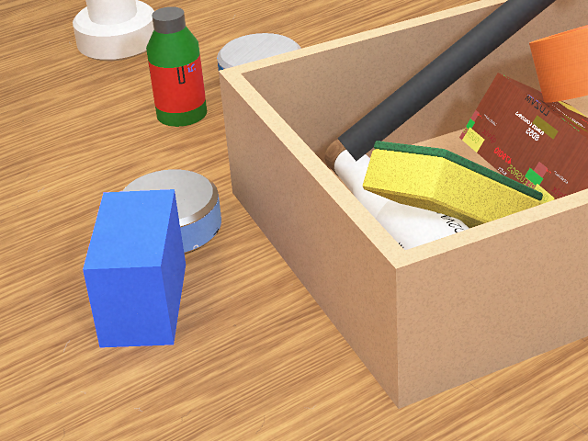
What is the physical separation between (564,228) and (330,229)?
0.158 metres

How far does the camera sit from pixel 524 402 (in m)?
0.775

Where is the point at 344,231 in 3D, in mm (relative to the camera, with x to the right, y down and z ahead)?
(34, 8, 773)

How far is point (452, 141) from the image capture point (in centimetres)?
104.4

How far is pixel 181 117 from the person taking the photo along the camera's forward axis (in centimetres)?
109.8

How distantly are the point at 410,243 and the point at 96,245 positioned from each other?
228 millimetres

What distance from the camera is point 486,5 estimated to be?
1.003m

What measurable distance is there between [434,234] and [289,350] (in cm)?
13.4

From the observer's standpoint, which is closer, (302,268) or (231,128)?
(302,268)

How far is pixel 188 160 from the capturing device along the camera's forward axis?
1.053m

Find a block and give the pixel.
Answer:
(136, 268)

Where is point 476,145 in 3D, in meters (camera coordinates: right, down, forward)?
(0.148, -0.061, 0.934)

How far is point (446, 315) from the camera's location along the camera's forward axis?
75.0 cm

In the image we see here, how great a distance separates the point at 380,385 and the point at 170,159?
35.6cm

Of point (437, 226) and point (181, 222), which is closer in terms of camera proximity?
point (437, 226)

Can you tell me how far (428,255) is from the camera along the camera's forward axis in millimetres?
717

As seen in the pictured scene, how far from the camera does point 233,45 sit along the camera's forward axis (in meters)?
1.159

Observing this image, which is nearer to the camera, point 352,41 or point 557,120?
point 557,120
